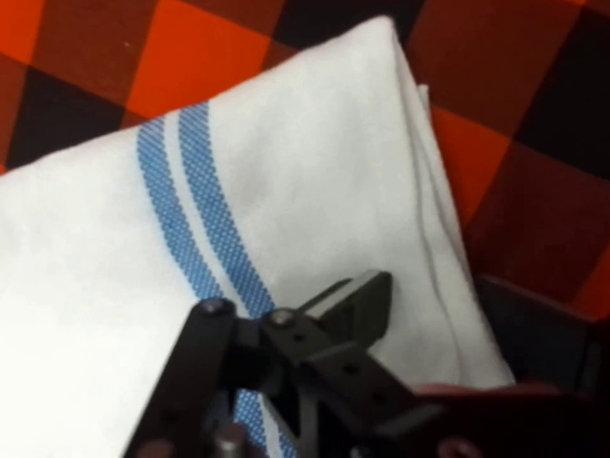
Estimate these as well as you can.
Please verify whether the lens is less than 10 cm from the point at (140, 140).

No.

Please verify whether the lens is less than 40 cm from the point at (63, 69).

Yes.

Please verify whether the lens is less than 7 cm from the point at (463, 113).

No.

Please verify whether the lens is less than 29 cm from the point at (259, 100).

Yes.

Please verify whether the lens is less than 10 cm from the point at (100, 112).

No.

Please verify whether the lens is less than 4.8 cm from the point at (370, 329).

No.

